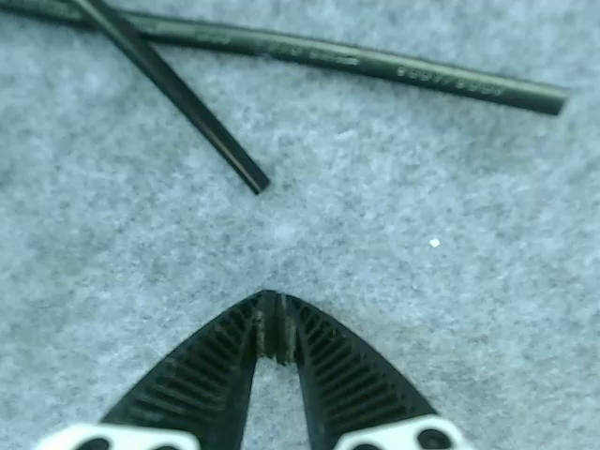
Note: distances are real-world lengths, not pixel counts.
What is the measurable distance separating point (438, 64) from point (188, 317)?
0.09m

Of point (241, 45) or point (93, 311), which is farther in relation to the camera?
point (93, 311)

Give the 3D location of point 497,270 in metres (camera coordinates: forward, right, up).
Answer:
(0.108, 0.047, -0.011)

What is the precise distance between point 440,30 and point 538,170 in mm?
38

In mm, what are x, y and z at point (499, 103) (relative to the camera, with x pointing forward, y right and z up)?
(82, 37, 24)

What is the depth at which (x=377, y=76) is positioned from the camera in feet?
0.28

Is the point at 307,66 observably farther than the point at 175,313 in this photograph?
No

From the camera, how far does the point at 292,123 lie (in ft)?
0.30

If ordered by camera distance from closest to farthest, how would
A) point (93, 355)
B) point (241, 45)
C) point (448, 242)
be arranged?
1. point (241, 45)
2. point (448, 242)
3. point (93, 355)

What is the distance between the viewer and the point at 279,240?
0.348 ft

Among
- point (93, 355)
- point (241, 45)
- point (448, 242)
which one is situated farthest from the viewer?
point (93, 355)

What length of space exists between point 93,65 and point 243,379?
0.07 metres

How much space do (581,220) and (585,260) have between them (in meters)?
0.01

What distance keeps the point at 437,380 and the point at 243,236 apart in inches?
2.81

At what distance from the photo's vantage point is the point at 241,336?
3.93 inches

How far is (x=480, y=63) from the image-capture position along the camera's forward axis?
0.09 meters

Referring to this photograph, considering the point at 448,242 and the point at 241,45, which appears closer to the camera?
the point at 241,45

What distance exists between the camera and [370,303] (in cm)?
11.3

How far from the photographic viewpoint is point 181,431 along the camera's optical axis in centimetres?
7.6

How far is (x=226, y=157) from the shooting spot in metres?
0.09

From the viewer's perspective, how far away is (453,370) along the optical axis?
0.12m

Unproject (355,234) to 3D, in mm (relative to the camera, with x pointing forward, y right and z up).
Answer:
(104, 11, -2)
